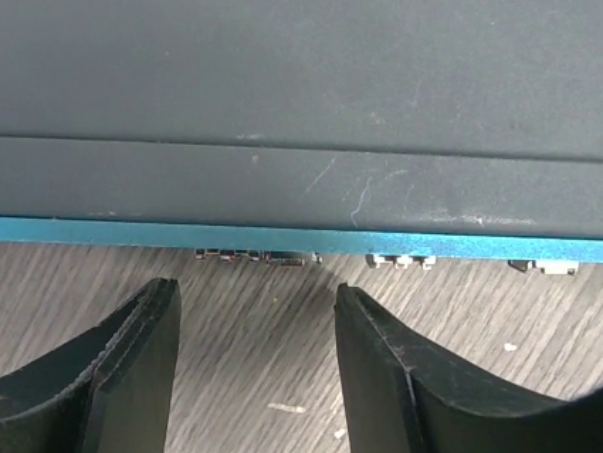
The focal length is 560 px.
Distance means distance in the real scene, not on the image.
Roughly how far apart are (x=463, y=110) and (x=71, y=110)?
0.248 feet

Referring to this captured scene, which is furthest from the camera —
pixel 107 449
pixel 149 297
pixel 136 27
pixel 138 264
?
pixel 138 264

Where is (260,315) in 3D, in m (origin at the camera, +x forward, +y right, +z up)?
(0.158, -0.012, -0.025)

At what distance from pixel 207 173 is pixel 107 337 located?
36 mm

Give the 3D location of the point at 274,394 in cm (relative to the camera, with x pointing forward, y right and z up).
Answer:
(16.2, -0.8, -4.9)

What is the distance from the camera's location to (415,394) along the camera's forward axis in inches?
3.17

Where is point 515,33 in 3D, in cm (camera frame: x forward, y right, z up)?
(10.9, 4.1, 3.7)

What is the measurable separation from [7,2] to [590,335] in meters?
0.17

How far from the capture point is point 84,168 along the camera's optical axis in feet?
0.34

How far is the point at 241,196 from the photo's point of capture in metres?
0.11

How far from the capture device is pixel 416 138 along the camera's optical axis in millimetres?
110

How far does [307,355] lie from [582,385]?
0.08 metres

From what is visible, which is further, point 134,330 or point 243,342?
point 243,342

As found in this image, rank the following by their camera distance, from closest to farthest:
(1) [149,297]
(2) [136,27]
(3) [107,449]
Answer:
(3) [107,449]
(2) [136,27]
(1) [149,297]

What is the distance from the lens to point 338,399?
16.4 centimetres

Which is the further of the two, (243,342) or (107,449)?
(243,342)

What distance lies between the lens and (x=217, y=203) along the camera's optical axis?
10.9 cm

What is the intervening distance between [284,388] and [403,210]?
0.246ft

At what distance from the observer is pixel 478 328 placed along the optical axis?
165 millimetres

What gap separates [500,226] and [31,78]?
9.6 cm

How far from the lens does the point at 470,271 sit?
0.531 feet

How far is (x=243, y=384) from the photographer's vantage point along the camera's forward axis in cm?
16.1

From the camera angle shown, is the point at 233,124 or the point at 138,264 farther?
the point at 138,264
